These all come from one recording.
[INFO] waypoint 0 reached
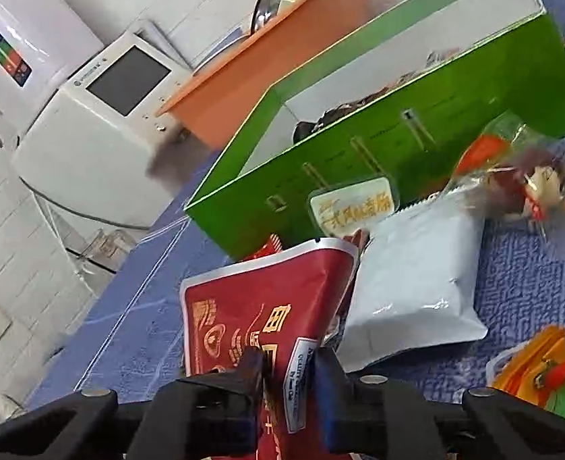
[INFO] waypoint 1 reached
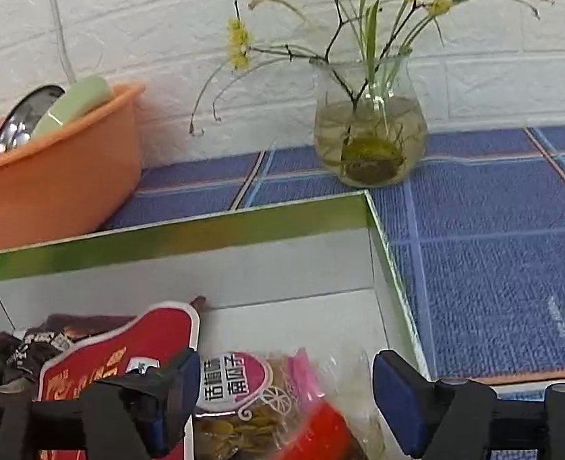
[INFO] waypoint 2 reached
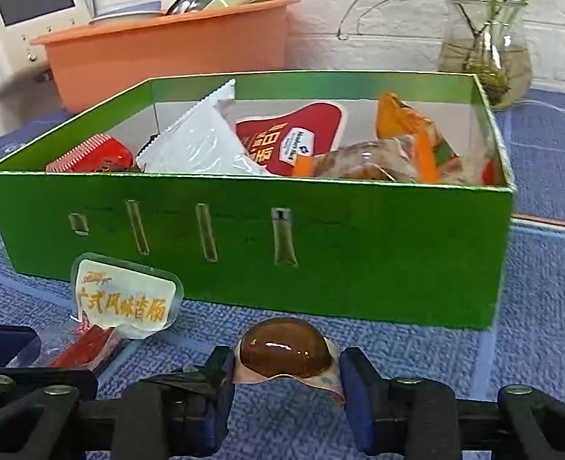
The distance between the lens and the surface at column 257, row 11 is 53.5 cm.
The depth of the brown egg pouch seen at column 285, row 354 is 13.4 cm.
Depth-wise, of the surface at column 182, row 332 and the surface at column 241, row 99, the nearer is the surface at column 182, row 332.
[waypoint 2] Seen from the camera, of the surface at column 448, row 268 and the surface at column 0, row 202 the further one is the surface at column 0, row 202.
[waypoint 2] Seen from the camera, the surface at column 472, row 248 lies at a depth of 19.1 cm.
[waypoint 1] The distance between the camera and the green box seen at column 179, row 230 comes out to 30.2 cm.
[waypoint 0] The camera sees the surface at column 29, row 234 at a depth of 116.1 cm.
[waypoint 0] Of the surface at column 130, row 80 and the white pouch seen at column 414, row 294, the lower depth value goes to the white pouch seen at column 414, row 294.
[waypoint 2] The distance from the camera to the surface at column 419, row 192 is 18.5 cm.
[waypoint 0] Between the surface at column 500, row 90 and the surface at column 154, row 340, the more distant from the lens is the surface at column 154, row 340.
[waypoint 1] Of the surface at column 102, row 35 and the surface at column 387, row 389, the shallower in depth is the surface at column 387, row 389.
